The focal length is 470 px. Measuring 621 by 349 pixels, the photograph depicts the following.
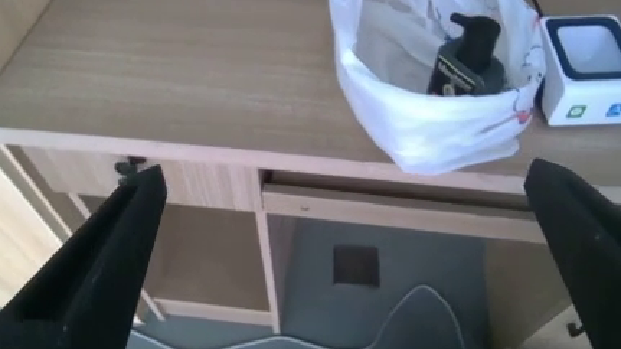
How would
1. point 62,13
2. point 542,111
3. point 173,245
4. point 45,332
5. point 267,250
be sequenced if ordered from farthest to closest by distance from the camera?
point 173,245 → point 267,250 → point 62,13 → point 542,111 → point 45,332

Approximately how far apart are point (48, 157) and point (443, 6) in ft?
1.73

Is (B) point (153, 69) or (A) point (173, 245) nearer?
(B) point (153, 69)

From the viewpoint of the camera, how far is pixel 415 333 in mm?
1101

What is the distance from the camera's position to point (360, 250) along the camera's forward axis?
1222 mm

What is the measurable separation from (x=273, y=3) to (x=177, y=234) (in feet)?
1.99

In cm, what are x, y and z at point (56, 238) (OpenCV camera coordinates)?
(-39.2, 10.0, 73.4)

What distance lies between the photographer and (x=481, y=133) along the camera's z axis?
45.2 cm

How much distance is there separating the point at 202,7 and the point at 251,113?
208 mm

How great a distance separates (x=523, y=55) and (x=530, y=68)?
2.6 centimetres

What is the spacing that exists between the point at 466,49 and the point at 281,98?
20.5 cm

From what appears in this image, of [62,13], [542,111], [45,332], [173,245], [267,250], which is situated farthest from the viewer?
[173,245]

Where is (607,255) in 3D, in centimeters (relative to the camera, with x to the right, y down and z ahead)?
(5.9, 1.6, 9.8)

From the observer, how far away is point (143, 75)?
571 millimetres

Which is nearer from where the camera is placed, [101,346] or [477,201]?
[101,346]

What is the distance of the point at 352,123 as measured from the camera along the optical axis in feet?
1.76

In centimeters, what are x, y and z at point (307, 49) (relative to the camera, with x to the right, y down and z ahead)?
(-0.5, -15.2, 61.0)

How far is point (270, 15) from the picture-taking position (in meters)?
0.65

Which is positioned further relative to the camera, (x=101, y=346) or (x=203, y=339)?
(x=203, y=339)

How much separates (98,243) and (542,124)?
53.9 cm

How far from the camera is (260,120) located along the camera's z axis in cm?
53.4

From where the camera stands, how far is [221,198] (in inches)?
24.03

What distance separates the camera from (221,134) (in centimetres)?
51.9
